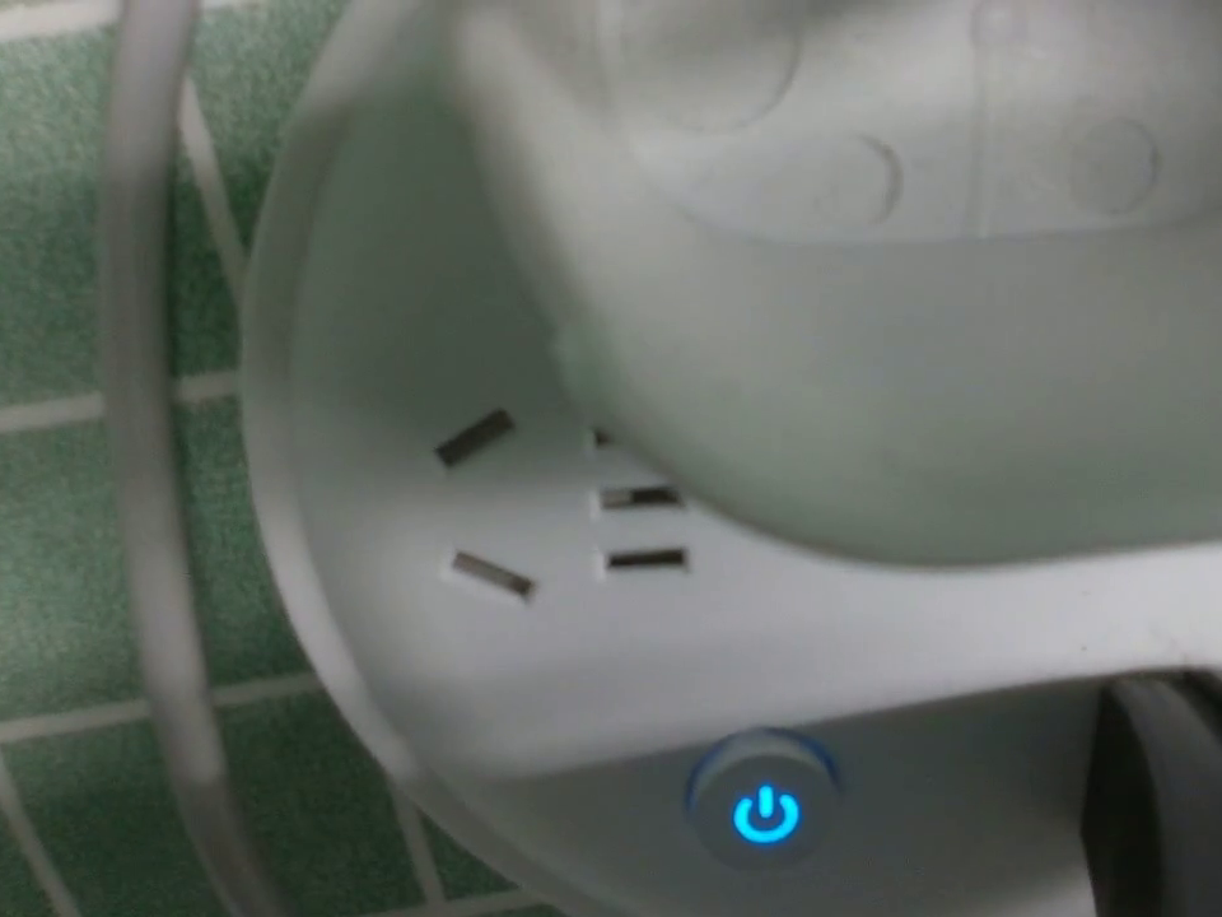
the button near x=760, y=800 how wide
(Unit: centimeters) Digits only.
=> 1.5
